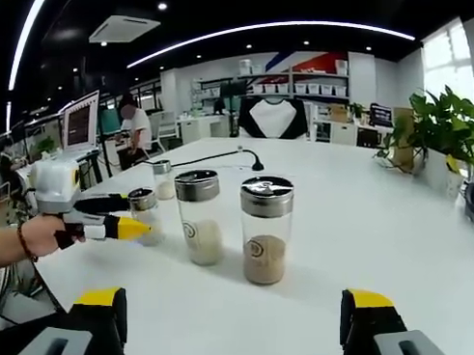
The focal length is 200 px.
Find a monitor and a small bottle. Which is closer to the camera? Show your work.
Monitor: pixel (79, 113), depth ≈ 65.2 cm
Small bottle: pixel (198, 190), depth ≈ 22.5 cm
Depths: 22.5 < 65.2
Answer: small bottle
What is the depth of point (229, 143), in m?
1.063
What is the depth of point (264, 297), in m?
0.216
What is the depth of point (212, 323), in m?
0.188
